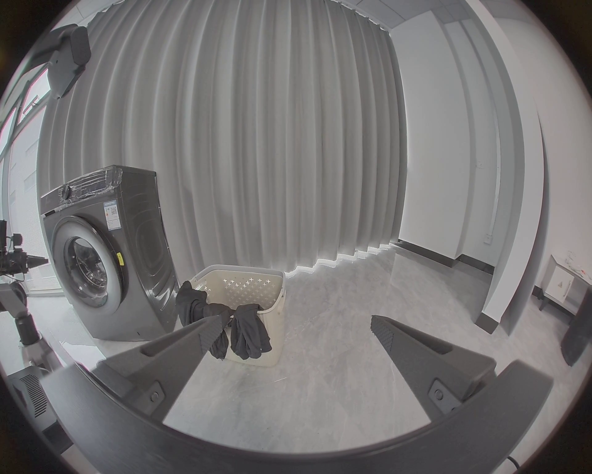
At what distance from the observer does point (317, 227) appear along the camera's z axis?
4.065ft

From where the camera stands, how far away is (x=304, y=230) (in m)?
1.24

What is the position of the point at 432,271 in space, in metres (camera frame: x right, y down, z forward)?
(1.236, 0.316, 1.169)

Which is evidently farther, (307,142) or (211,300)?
(307,142)

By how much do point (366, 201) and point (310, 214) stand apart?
23.74 inches

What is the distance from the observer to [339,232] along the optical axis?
1346 mm

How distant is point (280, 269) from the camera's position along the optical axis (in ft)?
4.09

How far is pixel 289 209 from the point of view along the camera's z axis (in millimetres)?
1115

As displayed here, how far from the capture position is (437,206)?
126.5 centimetres

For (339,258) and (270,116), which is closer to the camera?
(270,116)

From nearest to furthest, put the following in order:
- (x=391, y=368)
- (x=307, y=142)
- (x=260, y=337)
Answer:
(x=260, y=337) → (x=391, y=368) → (x=307, y=142)

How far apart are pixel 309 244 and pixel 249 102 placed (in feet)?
3.59

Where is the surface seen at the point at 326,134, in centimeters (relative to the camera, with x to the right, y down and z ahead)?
(22.8, -78.6, 110.3)

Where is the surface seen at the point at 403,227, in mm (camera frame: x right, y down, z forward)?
(1272, -111, 1694)

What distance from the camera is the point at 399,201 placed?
161.4 cm

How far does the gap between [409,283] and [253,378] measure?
3.953 feet

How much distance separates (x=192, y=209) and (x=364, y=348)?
3.887ft

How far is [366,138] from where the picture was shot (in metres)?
1.21

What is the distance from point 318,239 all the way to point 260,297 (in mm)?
718

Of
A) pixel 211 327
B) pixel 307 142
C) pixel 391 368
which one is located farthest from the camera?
pixel 307 142

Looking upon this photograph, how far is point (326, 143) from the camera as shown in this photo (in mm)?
1125

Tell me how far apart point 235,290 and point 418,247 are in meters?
1.85

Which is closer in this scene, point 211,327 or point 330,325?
point 211,327
